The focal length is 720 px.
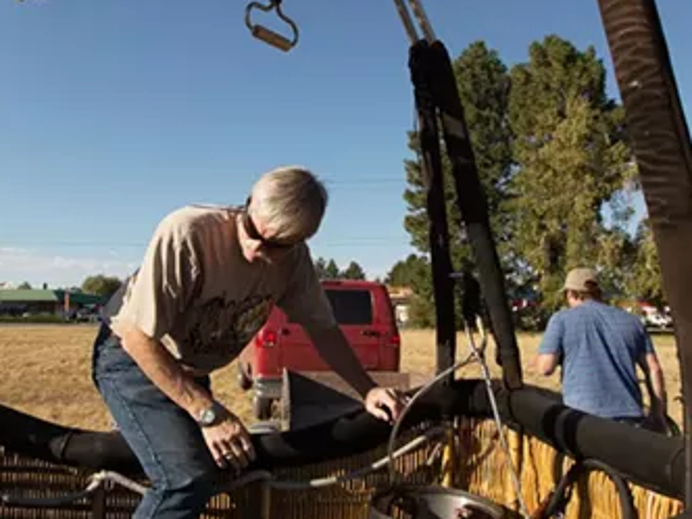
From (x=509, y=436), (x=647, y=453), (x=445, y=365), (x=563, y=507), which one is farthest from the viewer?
(x=445, y=365)

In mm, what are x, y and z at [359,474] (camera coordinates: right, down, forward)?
(34, 599, 1998)

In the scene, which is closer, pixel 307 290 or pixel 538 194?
pixel 307 290

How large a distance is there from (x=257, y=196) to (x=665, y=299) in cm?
105

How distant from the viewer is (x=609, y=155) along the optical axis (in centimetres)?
2807

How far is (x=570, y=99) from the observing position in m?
30.0

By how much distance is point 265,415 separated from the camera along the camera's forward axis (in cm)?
744

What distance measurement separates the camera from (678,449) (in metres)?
1.18

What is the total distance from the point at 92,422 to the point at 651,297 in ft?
71.2

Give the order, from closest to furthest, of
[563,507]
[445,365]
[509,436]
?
[563,507], [509,436], [445,365]

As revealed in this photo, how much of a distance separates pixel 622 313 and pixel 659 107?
337 centimetres

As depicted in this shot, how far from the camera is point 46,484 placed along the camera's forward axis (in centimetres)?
194

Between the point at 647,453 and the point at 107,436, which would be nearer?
the point at 647,453

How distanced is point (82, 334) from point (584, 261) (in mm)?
22911

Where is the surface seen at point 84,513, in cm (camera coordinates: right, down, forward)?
(-73, 71, 193)

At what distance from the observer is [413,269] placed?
40846 millimetres

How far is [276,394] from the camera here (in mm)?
7243

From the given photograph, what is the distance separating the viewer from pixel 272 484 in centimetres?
196

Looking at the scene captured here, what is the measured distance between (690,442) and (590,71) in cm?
3147

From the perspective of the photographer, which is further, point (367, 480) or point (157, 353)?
point (367, 480)

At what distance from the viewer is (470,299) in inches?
74.6

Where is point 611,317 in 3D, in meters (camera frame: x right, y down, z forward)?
(1.43, 0.32, 4.00)

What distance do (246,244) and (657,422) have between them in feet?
9.94
